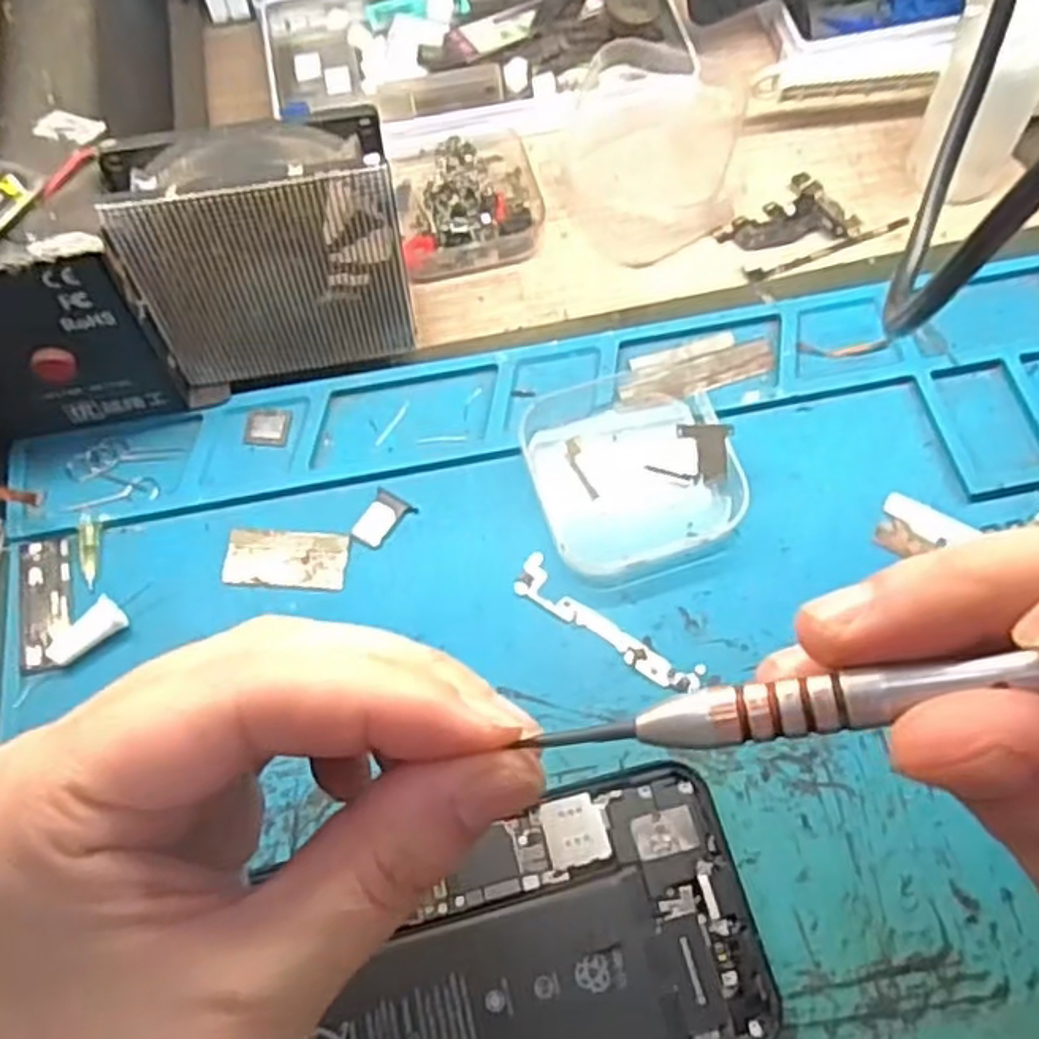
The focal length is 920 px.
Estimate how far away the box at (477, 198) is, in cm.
35.7
